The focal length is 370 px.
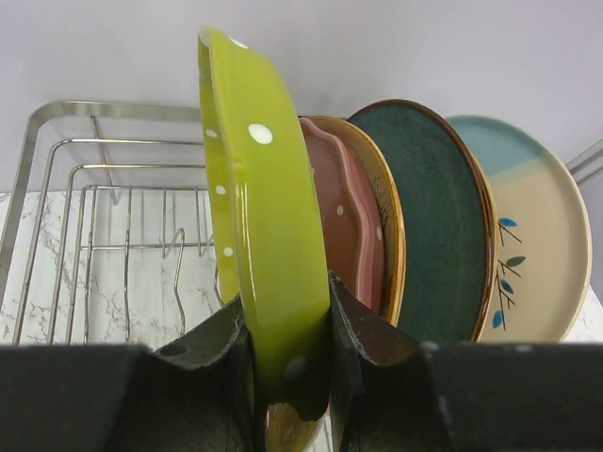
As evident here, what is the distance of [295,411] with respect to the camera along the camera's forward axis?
0.106 metres

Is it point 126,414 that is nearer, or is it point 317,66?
point 126,414

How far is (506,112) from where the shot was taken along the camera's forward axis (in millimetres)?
395

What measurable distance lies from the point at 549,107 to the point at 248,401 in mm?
461

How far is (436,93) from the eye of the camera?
1.134 ft

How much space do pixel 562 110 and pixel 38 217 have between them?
1.723 ft

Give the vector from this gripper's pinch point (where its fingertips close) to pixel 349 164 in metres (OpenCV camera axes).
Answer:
(0.029, -0.055, 0.051)

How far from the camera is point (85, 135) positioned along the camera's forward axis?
0.300 metres

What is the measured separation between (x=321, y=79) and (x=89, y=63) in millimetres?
169

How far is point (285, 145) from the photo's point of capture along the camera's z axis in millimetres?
106

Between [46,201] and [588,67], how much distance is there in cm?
53.4

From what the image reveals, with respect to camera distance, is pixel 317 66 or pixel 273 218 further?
pixel 317 66

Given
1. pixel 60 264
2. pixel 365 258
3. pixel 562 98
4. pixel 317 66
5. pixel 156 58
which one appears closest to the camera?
pixel 365 258

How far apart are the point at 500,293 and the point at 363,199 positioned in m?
0.130

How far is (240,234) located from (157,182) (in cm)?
29.9

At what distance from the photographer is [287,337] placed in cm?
9.8

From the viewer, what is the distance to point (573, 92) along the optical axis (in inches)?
15.18

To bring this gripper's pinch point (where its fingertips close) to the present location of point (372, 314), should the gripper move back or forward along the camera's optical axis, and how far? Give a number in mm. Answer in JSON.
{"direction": "back", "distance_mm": 51}

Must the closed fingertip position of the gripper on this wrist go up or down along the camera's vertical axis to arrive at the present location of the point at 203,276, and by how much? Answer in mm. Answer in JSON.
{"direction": "down", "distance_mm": 26}

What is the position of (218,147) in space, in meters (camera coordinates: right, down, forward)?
(-0.040, -0.039, 0.180)

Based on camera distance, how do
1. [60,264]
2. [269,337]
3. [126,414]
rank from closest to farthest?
[126,414] → [269,337] → [60,264]

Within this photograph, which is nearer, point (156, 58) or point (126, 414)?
point (126, 414)

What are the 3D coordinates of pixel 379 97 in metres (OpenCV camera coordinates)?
(0.073, -0.118, 0.335)

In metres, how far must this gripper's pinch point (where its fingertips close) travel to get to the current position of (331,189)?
0.075

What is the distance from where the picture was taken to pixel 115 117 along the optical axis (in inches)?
11.39

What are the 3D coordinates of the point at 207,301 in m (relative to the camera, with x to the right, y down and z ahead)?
(-0.085, 0.069, 0.339)

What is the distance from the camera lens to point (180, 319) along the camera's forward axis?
325mm
